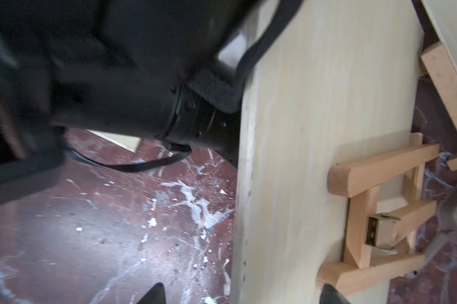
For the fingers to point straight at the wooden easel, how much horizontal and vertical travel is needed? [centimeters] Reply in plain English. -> 7.7 cm to the right and 2.9 cm up, roughly.
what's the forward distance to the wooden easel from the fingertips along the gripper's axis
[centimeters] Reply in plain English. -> That'd be 5.8 cm.
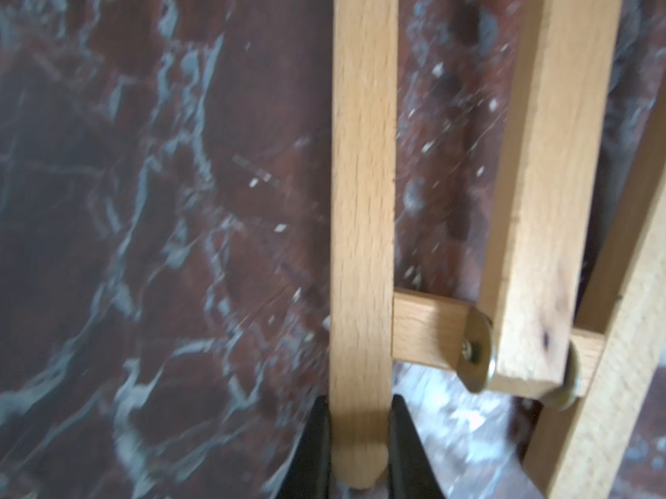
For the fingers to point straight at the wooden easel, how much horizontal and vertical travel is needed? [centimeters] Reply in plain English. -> 3.9 cm to the right and 3.7 cm up, roughly.
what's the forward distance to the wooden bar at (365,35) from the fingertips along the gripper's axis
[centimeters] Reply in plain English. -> That'd be 3.9 cm.
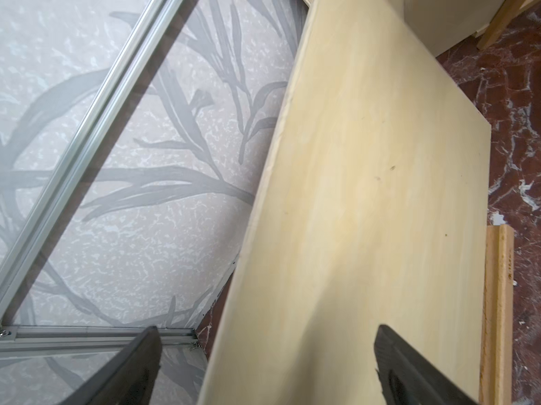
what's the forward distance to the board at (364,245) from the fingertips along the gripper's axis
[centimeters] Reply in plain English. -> That'd be 6.4 cm.
